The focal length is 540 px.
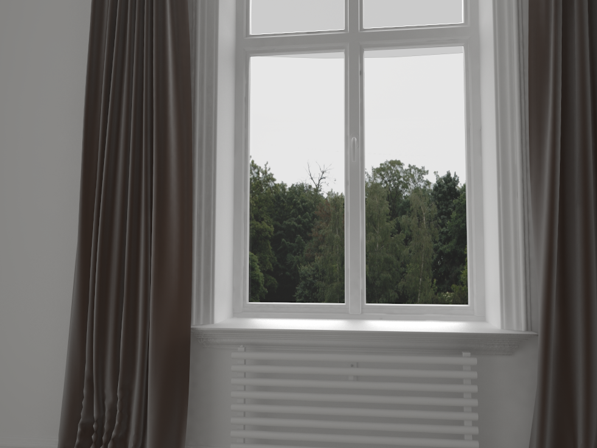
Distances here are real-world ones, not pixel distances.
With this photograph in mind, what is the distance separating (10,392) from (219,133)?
1386 millimetres

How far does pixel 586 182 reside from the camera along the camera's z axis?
5.98ft

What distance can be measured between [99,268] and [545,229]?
1.63 metres

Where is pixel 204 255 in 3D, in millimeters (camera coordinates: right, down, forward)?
(-380, 130, 2194)

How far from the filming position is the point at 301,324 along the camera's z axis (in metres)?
2.16

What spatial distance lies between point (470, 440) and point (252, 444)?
778 millimetres

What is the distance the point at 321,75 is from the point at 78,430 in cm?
182

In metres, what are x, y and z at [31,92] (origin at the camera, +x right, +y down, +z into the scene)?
(-1.15, -0.57, 2.33)

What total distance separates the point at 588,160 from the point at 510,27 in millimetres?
614

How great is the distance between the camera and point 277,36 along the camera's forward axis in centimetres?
253

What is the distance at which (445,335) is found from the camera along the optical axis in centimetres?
195

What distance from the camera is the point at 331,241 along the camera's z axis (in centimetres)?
246

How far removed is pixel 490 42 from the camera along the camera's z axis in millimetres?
2157

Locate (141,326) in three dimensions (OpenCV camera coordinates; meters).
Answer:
(-0.59, 0.38, 2.03)

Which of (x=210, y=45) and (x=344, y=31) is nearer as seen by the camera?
(x=210, y=45)

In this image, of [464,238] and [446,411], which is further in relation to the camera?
[464,238]

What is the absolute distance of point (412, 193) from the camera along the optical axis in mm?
2423

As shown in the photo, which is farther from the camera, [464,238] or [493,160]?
[464,238]

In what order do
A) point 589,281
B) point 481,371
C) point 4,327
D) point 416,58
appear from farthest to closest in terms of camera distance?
1. point 416,58
2. point 4,327
3. point 481,371
4. point 589,281

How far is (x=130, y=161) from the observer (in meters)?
2.10

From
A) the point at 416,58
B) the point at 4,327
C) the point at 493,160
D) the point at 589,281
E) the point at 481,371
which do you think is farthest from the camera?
the point at 416,58

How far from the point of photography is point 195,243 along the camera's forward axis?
7.13 ft

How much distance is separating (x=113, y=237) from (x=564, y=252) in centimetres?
167
